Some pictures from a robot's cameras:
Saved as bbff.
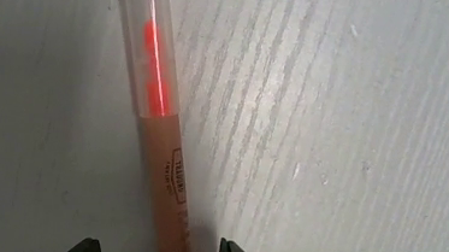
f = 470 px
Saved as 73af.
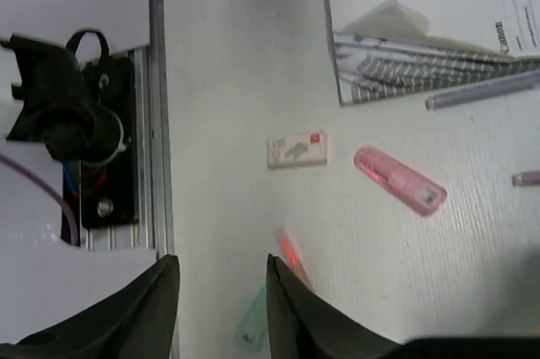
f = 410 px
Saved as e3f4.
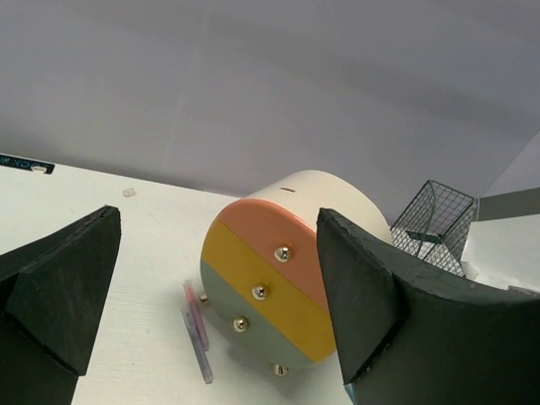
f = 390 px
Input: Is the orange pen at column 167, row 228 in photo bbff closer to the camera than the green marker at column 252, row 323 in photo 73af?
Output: yes
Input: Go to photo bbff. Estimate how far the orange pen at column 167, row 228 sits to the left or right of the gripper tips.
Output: right: 3 mm
